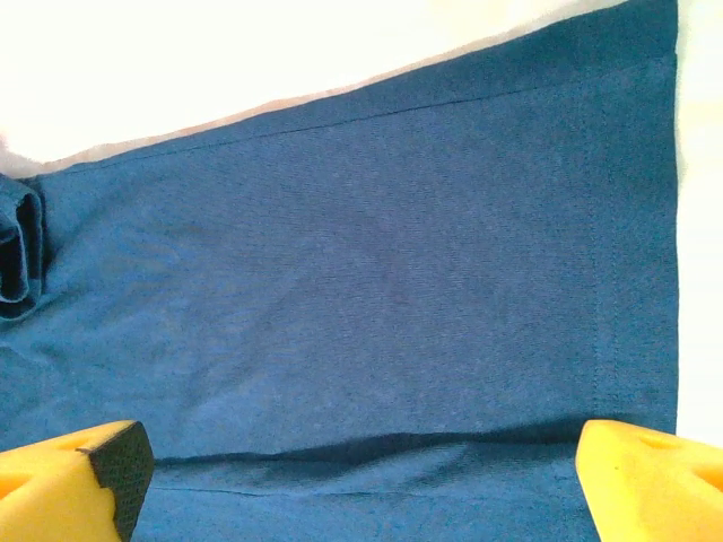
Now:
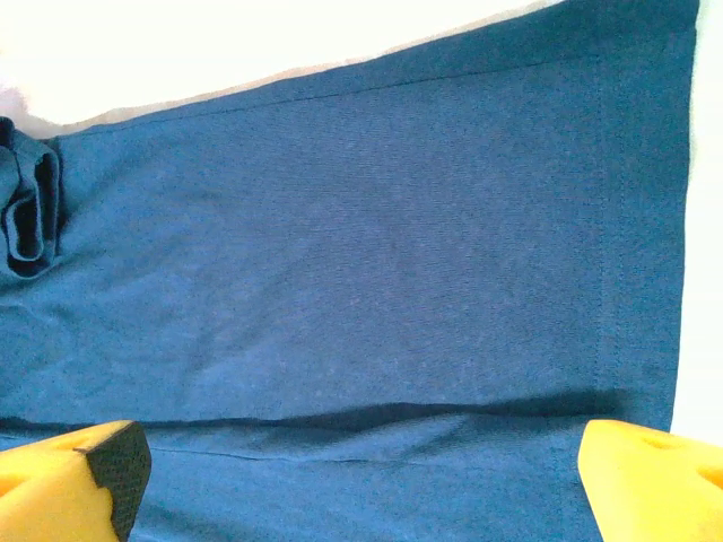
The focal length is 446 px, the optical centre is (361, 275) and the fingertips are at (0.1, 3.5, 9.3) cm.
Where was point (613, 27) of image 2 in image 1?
[594, 53]
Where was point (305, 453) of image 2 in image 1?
[306, 487]
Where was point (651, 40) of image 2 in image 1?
[632, 65]
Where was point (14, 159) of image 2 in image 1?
out of view
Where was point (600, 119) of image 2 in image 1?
[586, 143]
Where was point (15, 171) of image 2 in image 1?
out of view
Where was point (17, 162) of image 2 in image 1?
out of view
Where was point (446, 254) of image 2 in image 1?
[438, 283]
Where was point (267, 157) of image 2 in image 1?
[252, 190]
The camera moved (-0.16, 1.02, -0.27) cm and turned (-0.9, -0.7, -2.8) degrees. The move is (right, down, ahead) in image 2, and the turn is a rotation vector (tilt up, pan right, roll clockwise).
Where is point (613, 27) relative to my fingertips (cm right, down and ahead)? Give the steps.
Same point in image 1: (594, 53)
Lens distortion: small
Corrected for the turn = (594, 53) rotated by (0.9, 0.7, 2.8) degrees = (614, 55)
Parallax in y = 55 - 27 = 28 px
Pixels from centre = 55 - 275 = -220 px
Depth = (focal length * move down - pixels from centre * move ahead) / parallax = (446 * 1.02 - (-220) * (-0.27)) / 28 = (454.92 - 59.4) / 28 = 395.52 / 28 = 14.1 cm
Right of the camera ~ 8.1 cm
Down from the camera ~ -8.0 cm
From the fingertips = (right, down, depth) - fingertips = (8.1, -8.0, 14.1) - (0.1, 3.5, 9.3) = (8.0, -11.5, 4.8) cm
Between the fingers? no
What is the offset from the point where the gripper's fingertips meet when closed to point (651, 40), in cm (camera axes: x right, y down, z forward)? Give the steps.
Same point in image 1: (632, 65)
Lens distortion: small
Corrected for the turn = (632, 65) rotated by (0.9, 0.7, 2.8) degrees = (652, 69)
Parallax in y = 69 - 40 = 29 px
Pixels from centre = 69 - 275 = -206 px
Depth = (focal length * move down - pixels from centre * move ahead) / parallax = (446 * 1.02 - (-206) * (-0.27)) / 29 = (454.92 - 55.62) / 29 = 399.3 / 29 = 13.8 cm
Right of the camera ~ 9.1 cm
Down from the camera ~ -7.4 cm
From the fingertips = (right, down, depth) - fingertips = (9.1, -7.4, 13.8) - (0.1, 3.5, 9.3) = (9.0, -10.9, 4.5) cm
Between the fingers? no
